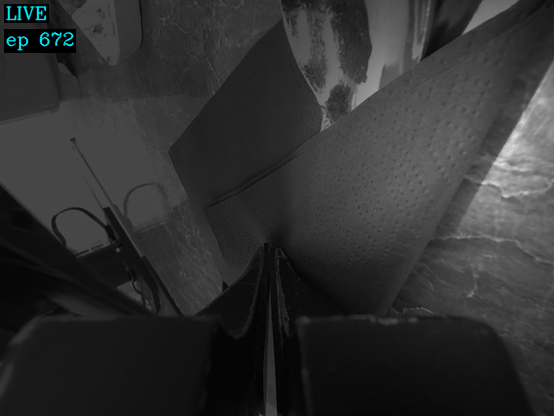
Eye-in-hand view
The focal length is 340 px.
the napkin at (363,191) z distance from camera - 9.2 cm.
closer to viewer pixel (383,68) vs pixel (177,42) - Pixel (383,68).
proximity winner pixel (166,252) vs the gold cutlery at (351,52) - The gold cutlery at (351,52).
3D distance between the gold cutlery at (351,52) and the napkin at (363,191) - 3.5 cm.
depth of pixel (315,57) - 9.1 cm.
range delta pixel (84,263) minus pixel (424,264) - 5.7 cm.
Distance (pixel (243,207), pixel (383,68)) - 9.0 cm.
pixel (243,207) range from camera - 15.3 cm.
